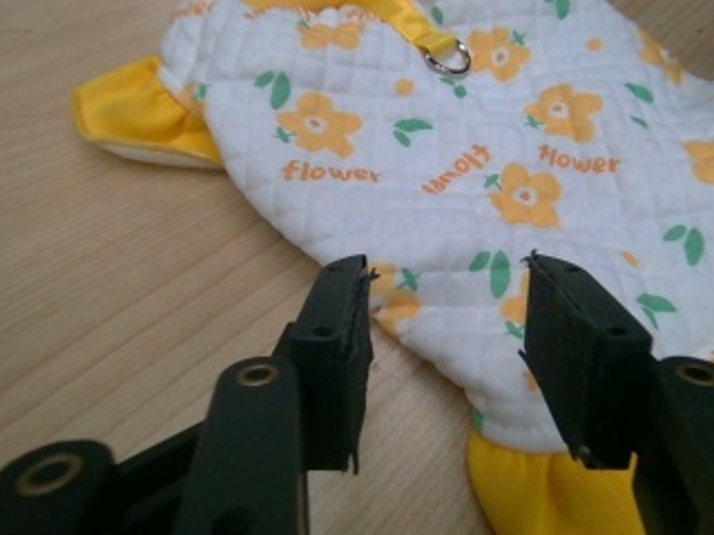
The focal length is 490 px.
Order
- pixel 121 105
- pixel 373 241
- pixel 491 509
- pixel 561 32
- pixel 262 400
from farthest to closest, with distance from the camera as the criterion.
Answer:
pixel 561 32 > pixel 121 105 > pixel 373 241 > pixel 491 509 > pixel 262 400

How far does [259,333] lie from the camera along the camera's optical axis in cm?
15.2

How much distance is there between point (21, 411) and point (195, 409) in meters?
0.047

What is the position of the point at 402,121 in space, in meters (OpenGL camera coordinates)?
(0.017, 0.054, -0.179)

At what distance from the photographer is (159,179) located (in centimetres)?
18.4

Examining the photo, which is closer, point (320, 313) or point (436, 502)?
point (320, 313)

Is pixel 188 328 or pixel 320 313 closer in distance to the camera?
pixel 320 313

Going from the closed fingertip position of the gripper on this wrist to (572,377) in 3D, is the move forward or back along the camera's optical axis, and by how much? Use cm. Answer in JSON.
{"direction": "back", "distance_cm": 3.5}

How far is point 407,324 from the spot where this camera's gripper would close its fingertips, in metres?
0.032

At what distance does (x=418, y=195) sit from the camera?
0.157m

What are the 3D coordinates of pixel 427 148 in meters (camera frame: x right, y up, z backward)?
(0.025, 0.043, -0.173)

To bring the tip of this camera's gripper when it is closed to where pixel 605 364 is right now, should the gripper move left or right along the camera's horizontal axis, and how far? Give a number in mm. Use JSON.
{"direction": "right", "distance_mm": 17}

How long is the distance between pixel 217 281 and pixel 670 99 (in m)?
0.187

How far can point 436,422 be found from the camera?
0.450ft

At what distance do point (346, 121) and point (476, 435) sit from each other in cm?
11.6

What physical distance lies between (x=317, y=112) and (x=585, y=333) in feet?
0.441

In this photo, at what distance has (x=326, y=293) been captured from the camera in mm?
87

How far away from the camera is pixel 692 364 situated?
0.213ft

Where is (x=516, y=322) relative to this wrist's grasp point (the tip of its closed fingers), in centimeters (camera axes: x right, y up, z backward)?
(2.6, -0.8, -2.4)

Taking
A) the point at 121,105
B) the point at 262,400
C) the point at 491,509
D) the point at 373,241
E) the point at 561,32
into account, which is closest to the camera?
the point at 262,400

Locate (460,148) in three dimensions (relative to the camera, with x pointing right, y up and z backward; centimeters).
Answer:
(3.7, 4.3, -17.2)

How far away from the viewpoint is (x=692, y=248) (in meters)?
0.149

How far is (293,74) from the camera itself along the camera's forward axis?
0.592 ft

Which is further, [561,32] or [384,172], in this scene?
[561,32]

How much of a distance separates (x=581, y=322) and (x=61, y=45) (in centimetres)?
24.6

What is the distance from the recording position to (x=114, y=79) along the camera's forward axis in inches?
7.57

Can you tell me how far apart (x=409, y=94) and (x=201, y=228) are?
0.091m
